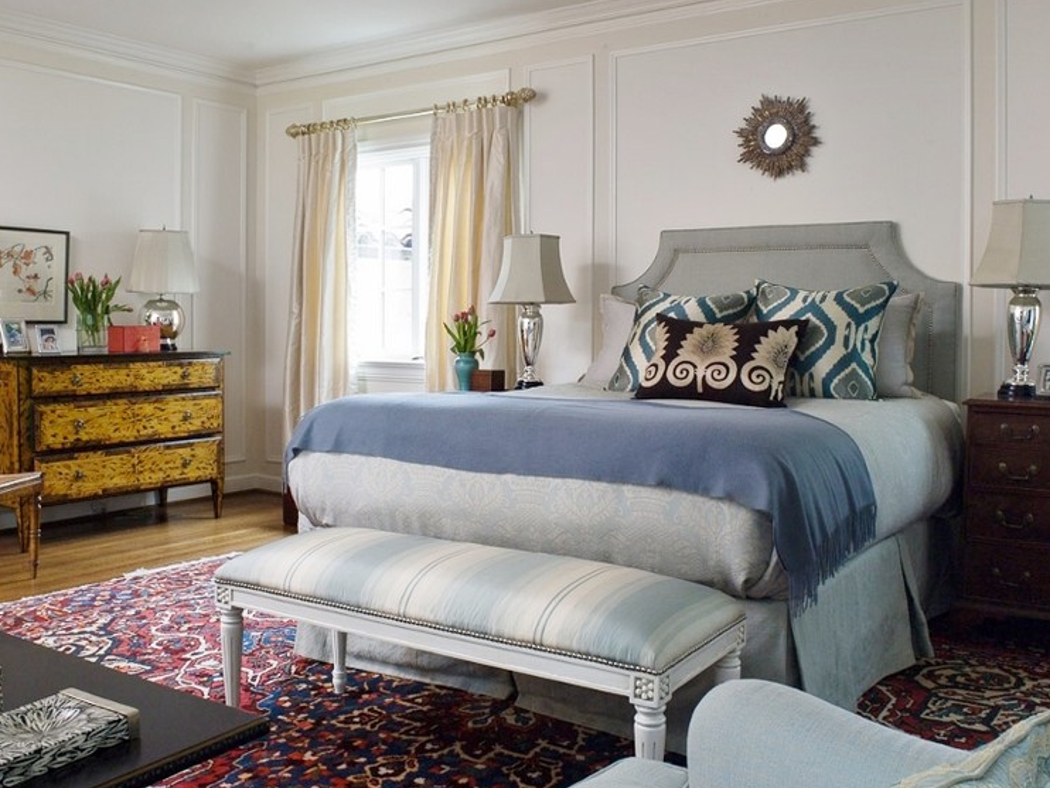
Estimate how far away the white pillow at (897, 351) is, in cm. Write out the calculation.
Opposite edges: (901, 291), (893, 398)
Physical size ~ 39.5 cm
Size in pixels = sqrt((901 - 893)**2 + (398 - 291)**2) = 107 px
Focal length ~ 1070 px
Distance = focal length * physical size / size in pixels = 1070 * 39.5 / 107 = 395.0 cm
